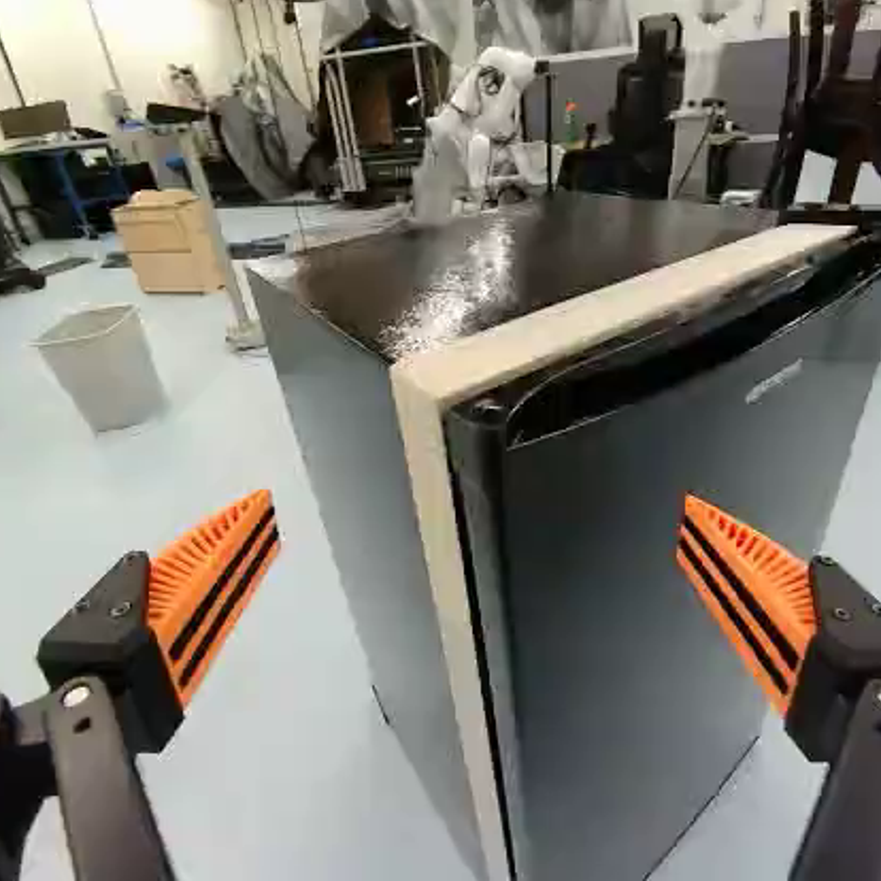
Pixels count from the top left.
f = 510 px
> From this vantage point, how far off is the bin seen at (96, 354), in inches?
Roughly 65.1 inches from the viewpoint.
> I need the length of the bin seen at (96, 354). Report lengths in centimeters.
Around 42.6 centimeters long.
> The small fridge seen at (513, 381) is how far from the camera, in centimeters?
Estimated at 24.5 centimeters.
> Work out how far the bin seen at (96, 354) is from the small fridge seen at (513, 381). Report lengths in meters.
Roughly 1.913 meters.
